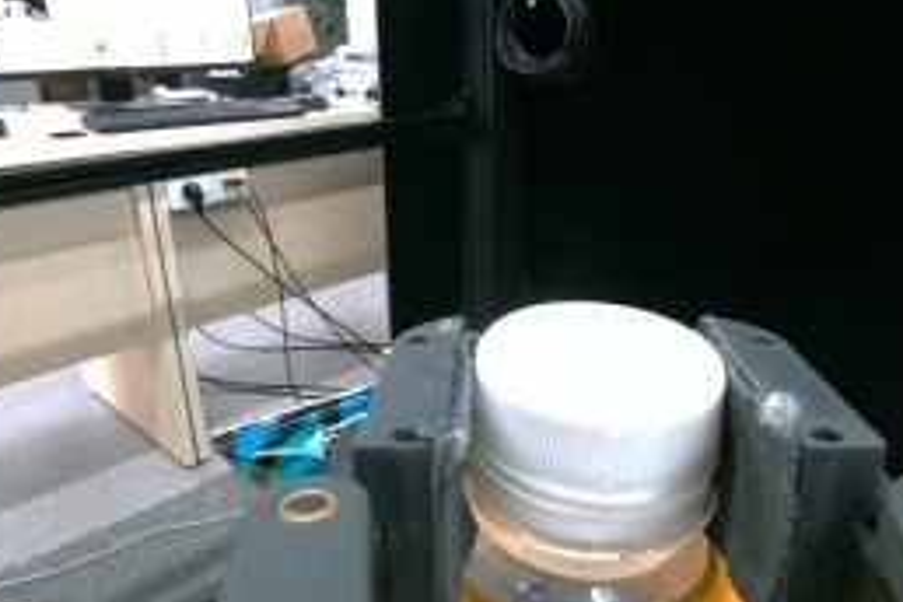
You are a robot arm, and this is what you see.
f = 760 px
Question: To put the brown box at (281, 26) where the white cap at (600, 379) is, should it go right or left in the photo?
1) left 2) right
Answer: 2

Question: I'm curious, is the white cap at (600, 379) wider than 55 millimetres?
1) No 2) Yes
Answer: 1

Question: With respect to the image's vertical axis, is the white cap at (600, 379) displaced down or up from the brown box at (281, 26)?
1) down 2) up
Answer: 1

Question: to bring the brown box at (281, 26) to the white cap at (600, 379), closer to camera or farther from camera?
1) farther 2) closer
Answer: 2

